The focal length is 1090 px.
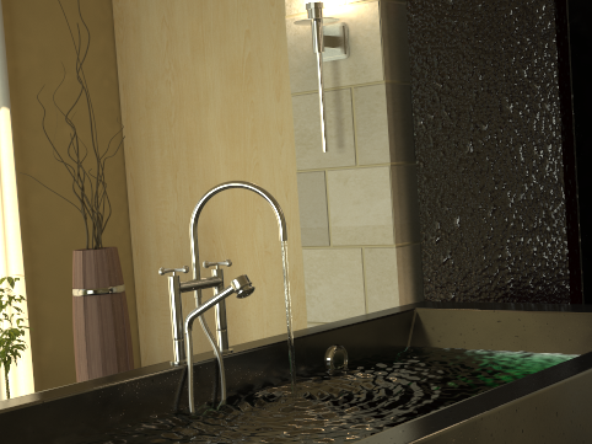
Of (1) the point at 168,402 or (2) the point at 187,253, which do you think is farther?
(2) the point at 187,253

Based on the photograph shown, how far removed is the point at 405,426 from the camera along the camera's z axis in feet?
6.34

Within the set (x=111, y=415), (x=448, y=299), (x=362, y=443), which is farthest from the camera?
(x=448, y=299)

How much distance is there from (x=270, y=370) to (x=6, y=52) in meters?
2.66

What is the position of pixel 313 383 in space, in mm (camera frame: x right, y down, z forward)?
(49, 444, 2992)

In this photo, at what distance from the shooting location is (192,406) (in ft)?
8.95

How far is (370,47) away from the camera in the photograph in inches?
163

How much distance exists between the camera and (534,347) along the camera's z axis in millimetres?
3261

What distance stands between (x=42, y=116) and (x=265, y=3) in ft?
3.96

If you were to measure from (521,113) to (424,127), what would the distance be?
0.40m

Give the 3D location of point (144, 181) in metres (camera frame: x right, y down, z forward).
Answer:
(-0.76, -0.20, 5.47)

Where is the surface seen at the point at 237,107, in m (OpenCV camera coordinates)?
(-0.27, -0.53, 5.04)

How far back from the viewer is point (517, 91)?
379cm

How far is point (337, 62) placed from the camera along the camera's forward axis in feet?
13.9

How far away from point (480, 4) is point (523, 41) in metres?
0.22

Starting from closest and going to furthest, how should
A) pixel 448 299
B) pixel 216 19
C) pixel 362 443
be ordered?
pixel 362 443, pixel 448 299, pixel 216 19

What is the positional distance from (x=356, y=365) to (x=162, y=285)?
93.5 inches

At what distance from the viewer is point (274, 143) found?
4.91 m

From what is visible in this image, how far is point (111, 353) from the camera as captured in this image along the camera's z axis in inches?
174

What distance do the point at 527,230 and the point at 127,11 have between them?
101 inches

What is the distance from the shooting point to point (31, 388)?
5017 millimetres

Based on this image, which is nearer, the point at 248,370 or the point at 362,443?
the point at 362,443
